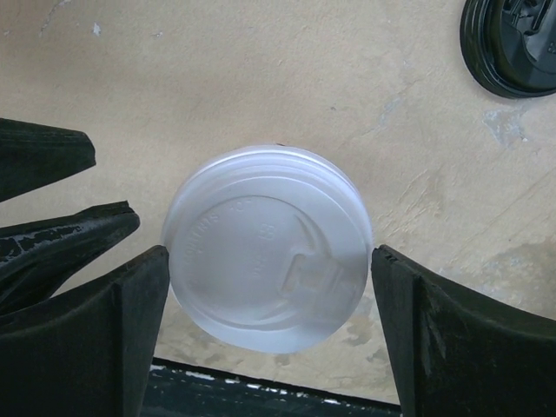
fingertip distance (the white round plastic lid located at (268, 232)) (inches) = 0.5
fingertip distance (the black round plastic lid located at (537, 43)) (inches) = 8.0
